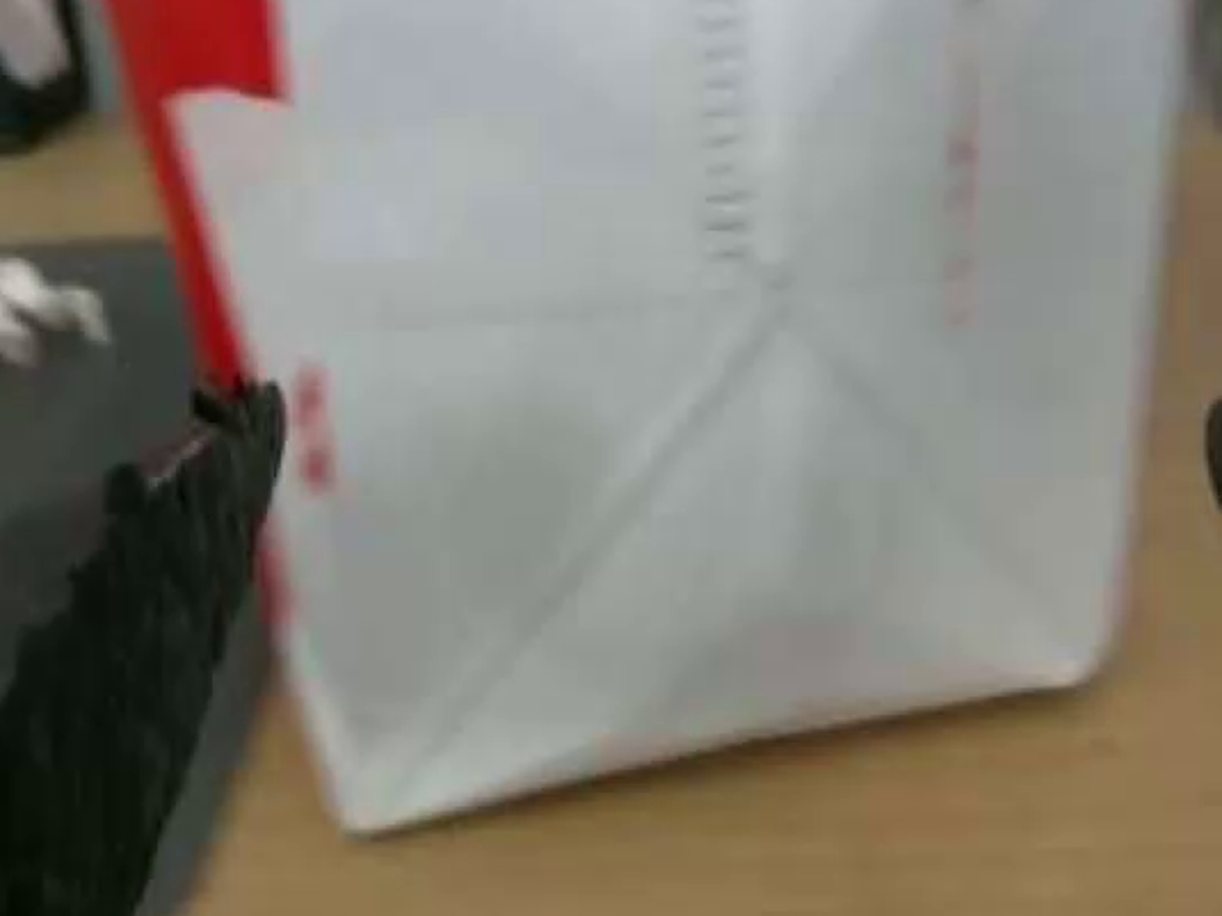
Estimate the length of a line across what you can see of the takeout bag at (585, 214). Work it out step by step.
Real span ≈ 23.3 cm
Edge pixels: (172, 214), (1161, 214)
Span in pixels = 1161 - 172 = 989 px
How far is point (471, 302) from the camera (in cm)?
24.0
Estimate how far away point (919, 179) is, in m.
0.244
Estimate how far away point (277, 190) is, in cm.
23.5
